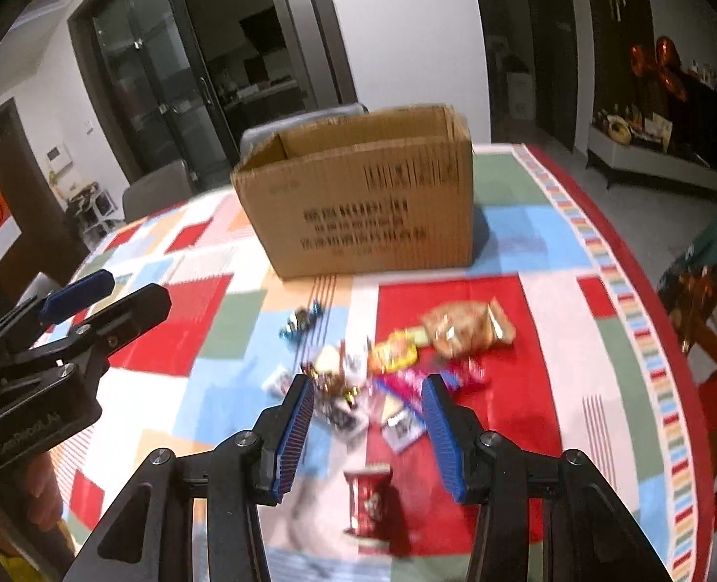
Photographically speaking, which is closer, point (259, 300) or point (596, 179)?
point (259, 300)

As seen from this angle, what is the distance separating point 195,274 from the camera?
1.456 ft

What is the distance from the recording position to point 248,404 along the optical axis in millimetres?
263

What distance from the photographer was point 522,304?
27.0 centimetres

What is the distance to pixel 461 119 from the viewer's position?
0.833 ft

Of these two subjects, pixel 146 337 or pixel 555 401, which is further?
pixel 146 337

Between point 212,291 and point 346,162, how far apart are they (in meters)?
0.276

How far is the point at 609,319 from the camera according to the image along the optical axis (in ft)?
0.746

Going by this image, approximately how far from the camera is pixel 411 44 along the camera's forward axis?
3.036 ft

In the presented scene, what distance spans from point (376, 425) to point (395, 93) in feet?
4.345

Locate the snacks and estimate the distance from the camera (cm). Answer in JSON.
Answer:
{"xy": [392, 354], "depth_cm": 25.0}

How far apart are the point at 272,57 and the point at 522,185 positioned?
373.5 centimetres

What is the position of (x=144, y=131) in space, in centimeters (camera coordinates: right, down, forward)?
(-134.9, -100.7, 133.5)

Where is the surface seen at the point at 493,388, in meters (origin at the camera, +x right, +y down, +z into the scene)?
(0.112, 0.080, 0.222)

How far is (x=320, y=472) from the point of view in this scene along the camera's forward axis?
206mm

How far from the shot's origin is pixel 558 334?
0.237m

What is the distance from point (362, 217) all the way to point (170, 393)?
294 millimetres

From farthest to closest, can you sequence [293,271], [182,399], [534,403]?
[293,271], [182,399], [534,403]
